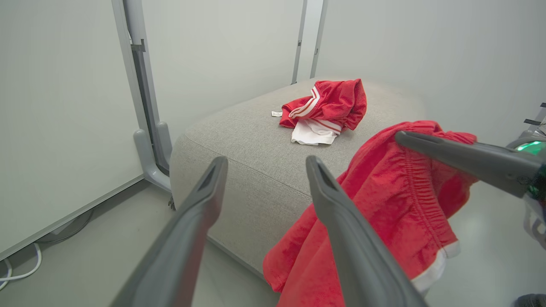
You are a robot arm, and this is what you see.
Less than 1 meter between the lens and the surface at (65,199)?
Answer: Yes.
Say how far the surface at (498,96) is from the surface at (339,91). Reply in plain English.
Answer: The distance is about 0.969 meters.
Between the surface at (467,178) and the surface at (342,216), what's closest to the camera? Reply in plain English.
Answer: The surface at (342,216).
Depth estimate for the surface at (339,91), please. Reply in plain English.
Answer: The surface at (339,91) sits about 0.407 meters away.
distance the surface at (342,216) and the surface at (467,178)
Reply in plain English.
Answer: Best guess: 0.134 meters.
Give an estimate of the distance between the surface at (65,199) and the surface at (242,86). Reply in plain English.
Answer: Around 0.785 meters.
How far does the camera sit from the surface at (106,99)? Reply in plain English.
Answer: 0.538 meters or so.
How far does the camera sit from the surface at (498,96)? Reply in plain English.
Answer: Close to 0.858 meters.
